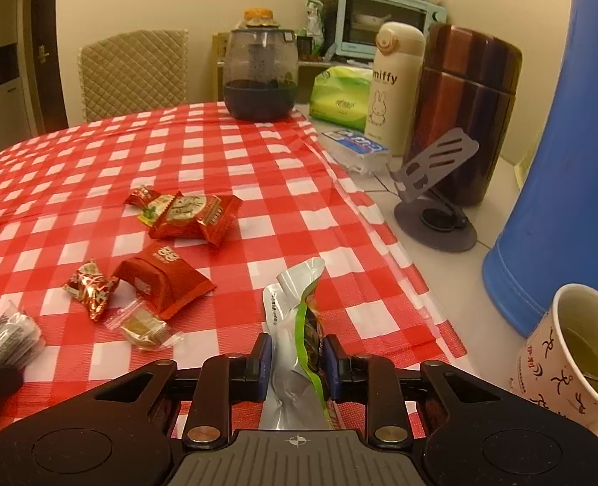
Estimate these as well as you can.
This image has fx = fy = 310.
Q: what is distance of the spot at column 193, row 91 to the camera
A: 49.4 inches
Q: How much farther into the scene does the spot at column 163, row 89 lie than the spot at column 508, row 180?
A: 23.5 inches
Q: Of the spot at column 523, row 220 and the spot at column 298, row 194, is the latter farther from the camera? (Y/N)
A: Y
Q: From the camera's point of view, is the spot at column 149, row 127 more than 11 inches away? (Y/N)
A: Y
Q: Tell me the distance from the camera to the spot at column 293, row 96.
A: 19.9 inches
